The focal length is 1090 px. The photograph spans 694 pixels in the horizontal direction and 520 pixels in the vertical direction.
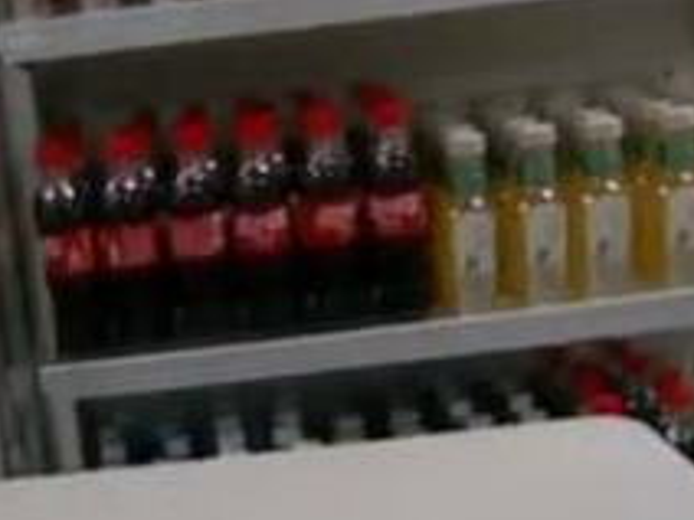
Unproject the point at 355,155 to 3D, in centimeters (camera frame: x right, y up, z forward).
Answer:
(0.4, 10.9, 120.4)

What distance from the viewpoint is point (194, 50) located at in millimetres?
1426

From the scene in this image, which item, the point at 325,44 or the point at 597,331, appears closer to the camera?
the point at 597,331

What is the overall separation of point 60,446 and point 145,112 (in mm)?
451

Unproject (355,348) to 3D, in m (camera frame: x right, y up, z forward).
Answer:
(0.006, -0.097, 1.173)

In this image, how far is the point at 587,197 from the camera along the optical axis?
1189mm

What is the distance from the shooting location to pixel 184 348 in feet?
3.824

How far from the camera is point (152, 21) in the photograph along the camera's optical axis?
1.117m

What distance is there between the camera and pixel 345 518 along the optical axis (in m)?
0.557

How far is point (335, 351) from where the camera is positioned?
1171mm

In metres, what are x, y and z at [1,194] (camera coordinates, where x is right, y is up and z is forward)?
(-0.366, 0.069, 1.128)

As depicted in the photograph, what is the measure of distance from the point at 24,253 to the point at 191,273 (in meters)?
0.183

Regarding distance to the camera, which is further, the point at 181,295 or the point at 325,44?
the point at 325,44

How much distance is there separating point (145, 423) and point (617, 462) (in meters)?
0.864

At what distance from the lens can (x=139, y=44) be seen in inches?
44.05

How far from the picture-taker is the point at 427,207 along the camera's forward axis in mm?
1214

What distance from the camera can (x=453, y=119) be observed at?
1359 millimetres

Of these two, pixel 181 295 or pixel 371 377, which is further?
pixel 371 377

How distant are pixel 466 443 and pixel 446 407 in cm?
71.0

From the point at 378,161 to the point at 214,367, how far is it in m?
0.278

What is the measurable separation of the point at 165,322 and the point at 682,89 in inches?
25.85
